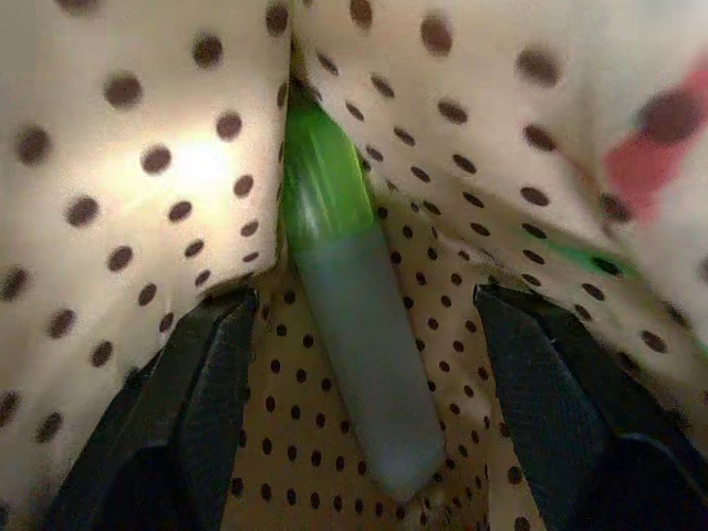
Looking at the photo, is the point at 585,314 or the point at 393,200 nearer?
the point at 585,314

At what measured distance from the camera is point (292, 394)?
0.122m

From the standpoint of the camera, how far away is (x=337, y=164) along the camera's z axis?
0.097 m

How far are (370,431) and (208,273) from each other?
69 mm

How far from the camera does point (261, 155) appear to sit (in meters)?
0.074

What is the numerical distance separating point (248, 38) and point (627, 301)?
0.228ft

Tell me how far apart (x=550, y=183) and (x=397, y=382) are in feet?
0.243

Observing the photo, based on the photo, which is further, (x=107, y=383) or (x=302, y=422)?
(x=302, y=422)

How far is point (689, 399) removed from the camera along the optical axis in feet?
0.205

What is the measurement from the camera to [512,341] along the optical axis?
0.277 feet

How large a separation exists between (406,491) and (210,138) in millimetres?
109

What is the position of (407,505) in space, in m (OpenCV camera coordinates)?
(0.019, 0.076, 0.137)

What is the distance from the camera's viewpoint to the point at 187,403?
0.208ft

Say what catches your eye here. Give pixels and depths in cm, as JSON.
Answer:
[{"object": "green marker", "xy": [337, 300], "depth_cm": 10.9}]

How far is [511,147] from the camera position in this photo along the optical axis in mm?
60

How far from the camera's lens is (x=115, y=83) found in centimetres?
5.4

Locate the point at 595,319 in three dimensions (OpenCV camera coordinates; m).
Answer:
(0.042, 0.009, 0.074)
